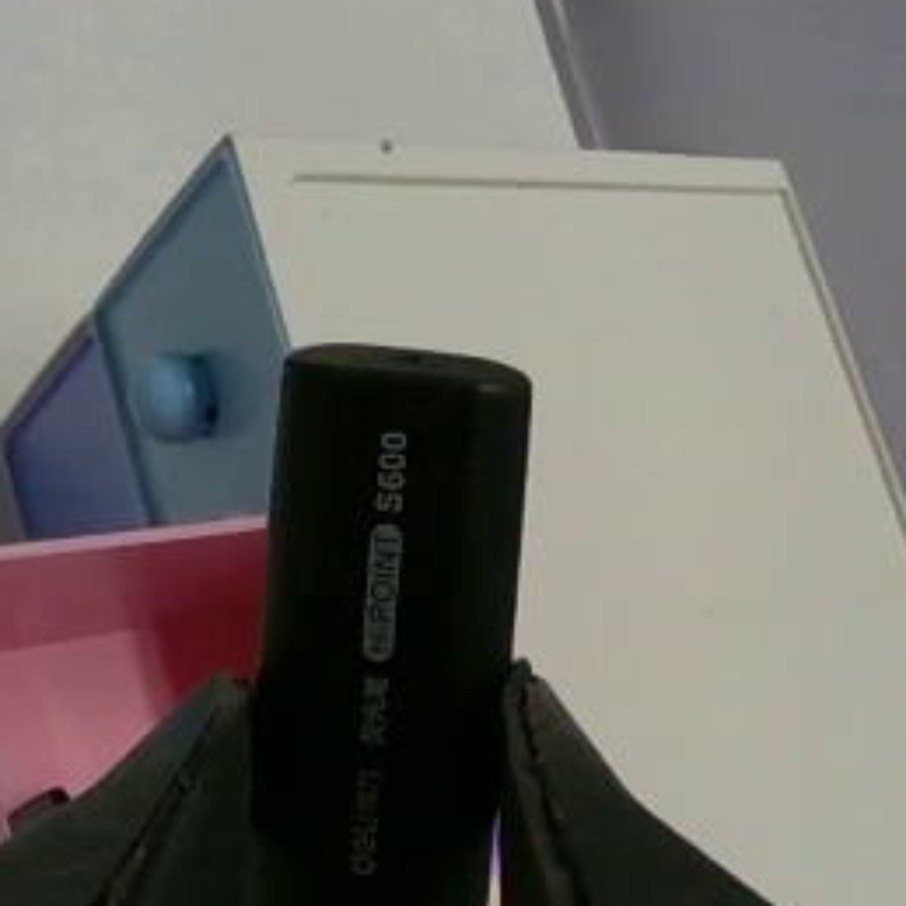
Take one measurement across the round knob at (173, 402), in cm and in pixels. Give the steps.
Real size ~ 1.8 cm
Endpoints: (173, 355), (173, 442)
Size in pixels = 442 - 355 = 87 px
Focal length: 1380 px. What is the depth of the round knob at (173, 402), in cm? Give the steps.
Distance from the camera = focal length * real size / size in pixels = 1380 * 1.8 / 87 = 28.6 cm
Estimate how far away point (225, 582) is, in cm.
27.9
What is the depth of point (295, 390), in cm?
13.4
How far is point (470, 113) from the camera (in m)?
0.549
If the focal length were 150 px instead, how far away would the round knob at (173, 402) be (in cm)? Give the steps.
Distance from the camera = focal length * real size / size in pixels = 150 * 1.8 / 87 = 3.1 cm
